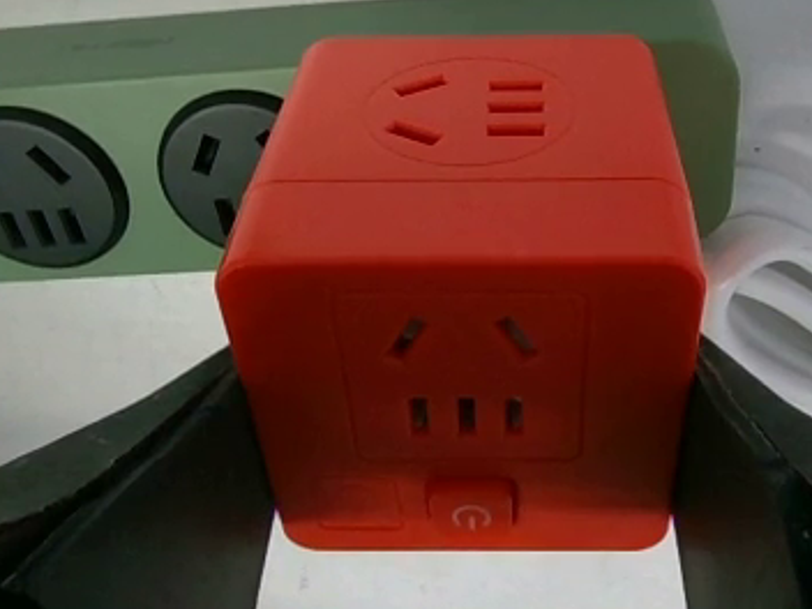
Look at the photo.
Operator: Would you mind estimating how wide the red cube is? Give it in centimeters.
Robot: Approx. 5.8 cm.
Operator: What's the spatial distance between the red cube at (464,296) and the strip at (26,158)? Give it in centimeters.
Robot: Approx. 10.8 cm.
